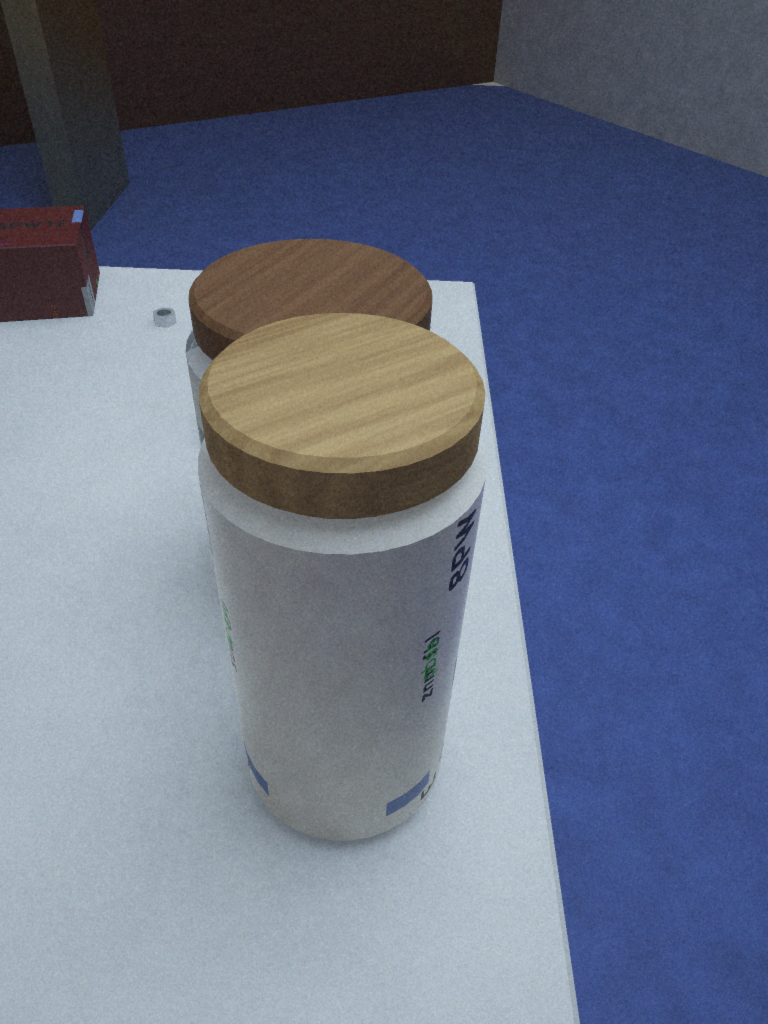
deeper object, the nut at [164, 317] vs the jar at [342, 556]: The nut.
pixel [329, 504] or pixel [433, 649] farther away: Pixel [433, 649].
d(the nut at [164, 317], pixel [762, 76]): 350.7 cm.
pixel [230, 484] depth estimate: 15.3 cm.
